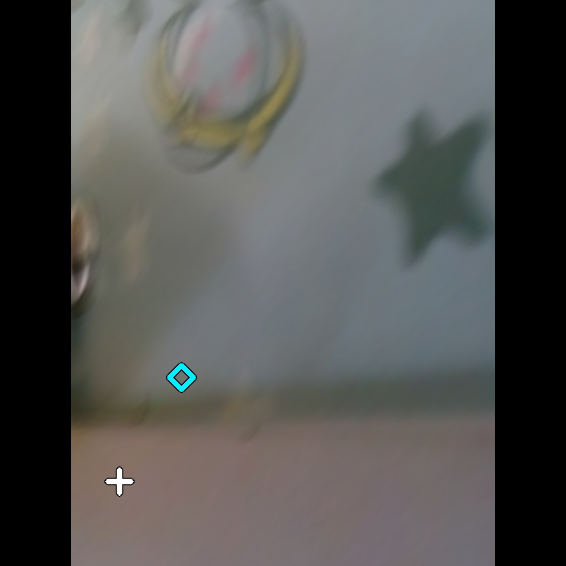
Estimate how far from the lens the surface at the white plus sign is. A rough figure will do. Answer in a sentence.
I'd estimate 7 centimeters.
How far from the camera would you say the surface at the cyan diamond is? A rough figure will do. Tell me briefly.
About 6 centimeters from the camera.
